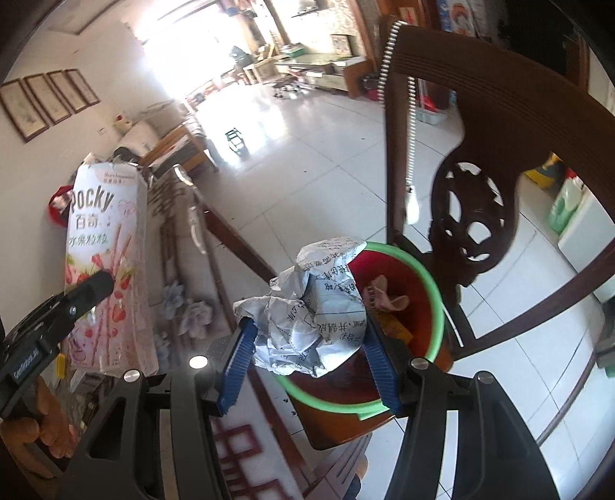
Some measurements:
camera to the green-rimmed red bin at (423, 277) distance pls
That's 0.293 meters.

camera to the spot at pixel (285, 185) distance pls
That's 1.580 meters.

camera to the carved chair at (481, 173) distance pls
That's 0.231 meters.

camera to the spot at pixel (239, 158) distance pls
That's 2.050 meters.

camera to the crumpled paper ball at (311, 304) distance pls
That's 0.105 meters.

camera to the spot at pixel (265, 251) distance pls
That's 1.325 meters.

